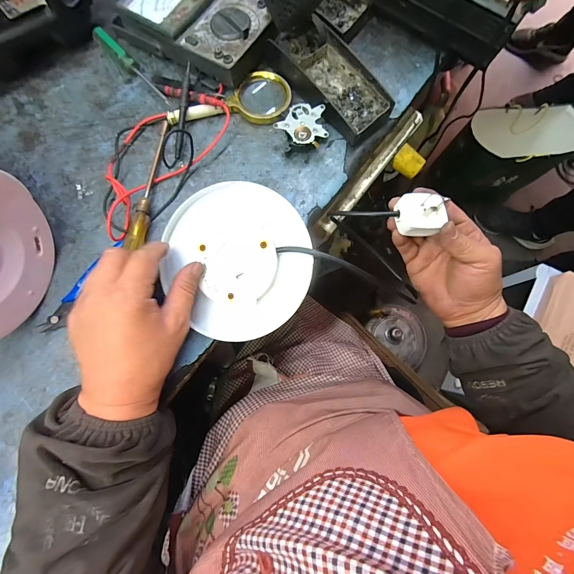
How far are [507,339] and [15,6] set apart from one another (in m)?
0.637

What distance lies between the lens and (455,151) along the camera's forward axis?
3.452 feet

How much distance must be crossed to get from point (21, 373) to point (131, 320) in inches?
7.48

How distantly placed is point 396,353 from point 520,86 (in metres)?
1.379

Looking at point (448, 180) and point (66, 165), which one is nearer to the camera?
point (66, 165)

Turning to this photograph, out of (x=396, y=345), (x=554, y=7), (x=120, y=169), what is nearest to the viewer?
(x=120, y=169)

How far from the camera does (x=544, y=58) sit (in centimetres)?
138.8

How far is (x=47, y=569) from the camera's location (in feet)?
0.683

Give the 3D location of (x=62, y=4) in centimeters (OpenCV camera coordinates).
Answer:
(-25.1, -31.7, 33.4)

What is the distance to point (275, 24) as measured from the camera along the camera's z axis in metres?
0.349

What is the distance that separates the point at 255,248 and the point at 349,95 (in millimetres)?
240

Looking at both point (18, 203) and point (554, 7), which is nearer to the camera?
point (18, 203)

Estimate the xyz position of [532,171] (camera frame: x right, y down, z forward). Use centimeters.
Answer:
(82.6, -39.1, 100.5)

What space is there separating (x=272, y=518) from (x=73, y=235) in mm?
350

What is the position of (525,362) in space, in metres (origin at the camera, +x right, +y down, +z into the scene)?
(0.250, 0.080, 0.313)

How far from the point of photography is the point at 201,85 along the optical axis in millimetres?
376

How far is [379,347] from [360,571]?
20.95 inches

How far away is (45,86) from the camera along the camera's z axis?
38.3 cm

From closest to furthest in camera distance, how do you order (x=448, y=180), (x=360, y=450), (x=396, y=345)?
1. (x=360, y=450)
2. (x=396, y=345)
3. (x=448, y=180)

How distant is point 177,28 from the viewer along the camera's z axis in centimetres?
34.2

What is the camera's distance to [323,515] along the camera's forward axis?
0.606 ft

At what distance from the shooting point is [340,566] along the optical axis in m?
0.151

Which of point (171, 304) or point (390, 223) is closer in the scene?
point (171, 304)
